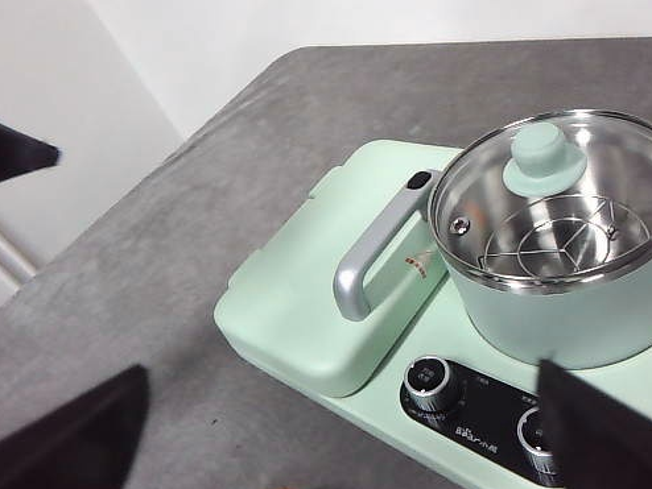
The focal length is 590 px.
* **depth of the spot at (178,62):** 56.4 inches
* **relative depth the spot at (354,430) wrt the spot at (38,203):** -38.2 inches
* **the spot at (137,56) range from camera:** 60.7 inches
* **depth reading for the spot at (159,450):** 21.8 inches
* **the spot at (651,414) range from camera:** 13.5 inches
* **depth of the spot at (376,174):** 22.2 inches
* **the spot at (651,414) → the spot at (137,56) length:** 58.8 inches
